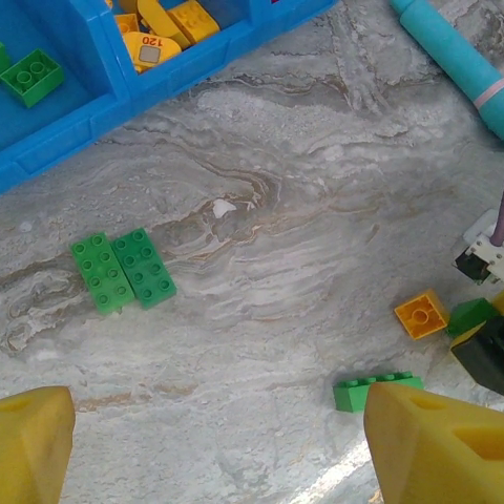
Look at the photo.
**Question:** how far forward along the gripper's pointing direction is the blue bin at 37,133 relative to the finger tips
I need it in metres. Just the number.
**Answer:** 0.274

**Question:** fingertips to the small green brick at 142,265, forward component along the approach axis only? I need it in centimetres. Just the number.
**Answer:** 24.1

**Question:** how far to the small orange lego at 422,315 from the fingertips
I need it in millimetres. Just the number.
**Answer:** 332

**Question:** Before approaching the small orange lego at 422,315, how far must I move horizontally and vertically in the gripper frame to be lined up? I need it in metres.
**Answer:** 0.184 to the right, then 0.137 down

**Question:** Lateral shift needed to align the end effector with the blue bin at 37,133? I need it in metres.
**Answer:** 0.148 to the left

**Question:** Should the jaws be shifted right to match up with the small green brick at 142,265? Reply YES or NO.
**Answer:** NO.

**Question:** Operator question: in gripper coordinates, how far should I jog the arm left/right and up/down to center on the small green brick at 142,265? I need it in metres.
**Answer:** 0.063 to the left, then 0.088 down

